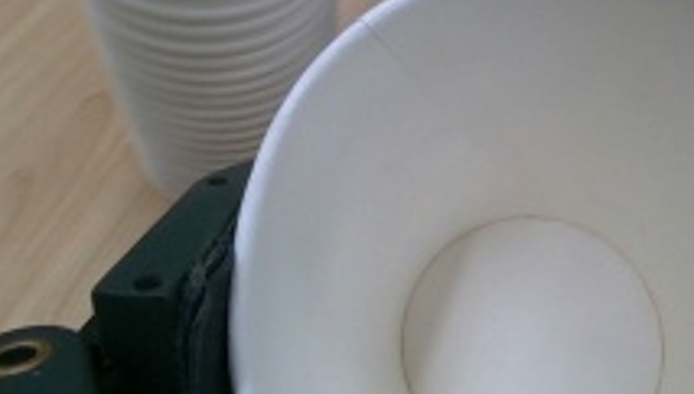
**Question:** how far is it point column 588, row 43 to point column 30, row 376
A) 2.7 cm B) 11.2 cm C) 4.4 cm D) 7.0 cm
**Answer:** D

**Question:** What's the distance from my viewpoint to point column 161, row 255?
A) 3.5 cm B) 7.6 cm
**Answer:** B

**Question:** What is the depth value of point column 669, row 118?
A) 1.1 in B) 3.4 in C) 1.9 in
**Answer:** B

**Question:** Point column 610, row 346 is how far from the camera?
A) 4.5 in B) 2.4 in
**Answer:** A

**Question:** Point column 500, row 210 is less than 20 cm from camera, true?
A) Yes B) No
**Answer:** A

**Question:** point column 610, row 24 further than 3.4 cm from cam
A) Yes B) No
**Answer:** A

